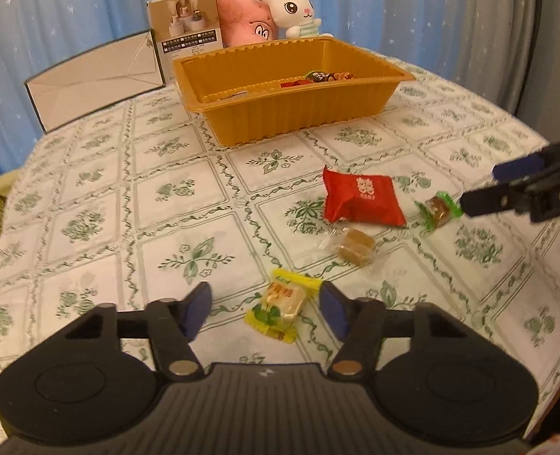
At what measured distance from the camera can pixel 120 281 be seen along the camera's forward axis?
0.18m

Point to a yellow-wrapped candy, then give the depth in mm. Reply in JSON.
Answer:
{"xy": [279, 305], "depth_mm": 156}

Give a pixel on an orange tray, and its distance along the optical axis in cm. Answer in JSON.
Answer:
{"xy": [303, 106], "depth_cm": 27.6}

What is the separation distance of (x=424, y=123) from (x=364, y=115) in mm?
86

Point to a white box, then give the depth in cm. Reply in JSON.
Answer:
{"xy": [93, 80], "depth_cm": 38.6}

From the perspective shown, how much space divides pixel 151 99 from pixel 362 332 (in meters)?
0.50

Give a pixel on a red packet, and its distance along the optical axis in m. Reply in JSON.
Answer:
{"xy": [361, 202], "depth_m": 0.196}

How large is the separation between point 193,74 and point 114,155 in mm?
169

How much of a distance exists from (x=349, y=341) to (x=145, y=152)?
312mm

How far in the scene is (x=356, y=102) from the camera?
11.74 inches

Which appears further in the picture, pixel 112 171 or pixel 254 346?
pixel 112 171

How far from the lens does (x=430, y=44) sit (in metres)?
0.80

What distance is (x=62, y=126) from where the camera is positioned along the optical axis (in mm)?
402

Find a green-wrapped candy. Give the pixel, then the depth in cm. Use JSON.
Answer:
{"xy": [438, 211], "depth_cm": 19.6}

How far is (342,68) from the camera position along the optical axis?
1.283 feet

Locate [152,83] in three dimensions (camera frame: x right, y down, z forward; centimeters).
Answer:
(-24.4, -27.7, 44.9)

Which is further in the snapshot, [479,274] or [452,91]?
[452,91]

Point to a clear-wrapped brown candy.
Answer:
[356,243]

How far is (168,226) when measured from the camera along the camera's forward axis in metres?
0.22

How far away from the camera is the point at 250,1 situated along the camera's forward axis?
0.46 metres

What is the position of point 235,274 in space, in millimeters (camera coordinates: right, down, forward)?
(-30, 32, 185)

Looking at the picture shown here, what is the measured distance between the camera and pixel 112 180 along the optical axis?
10.44 inches
